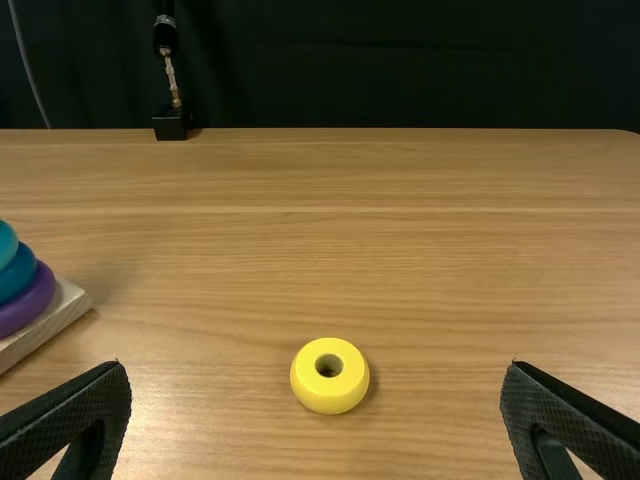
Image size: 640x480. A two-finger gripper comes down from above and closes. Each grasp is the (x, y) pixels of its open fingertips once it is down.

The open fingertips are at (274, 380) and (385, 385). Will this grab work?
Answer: Yes

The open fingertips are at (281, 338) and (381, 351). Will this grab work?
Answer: No

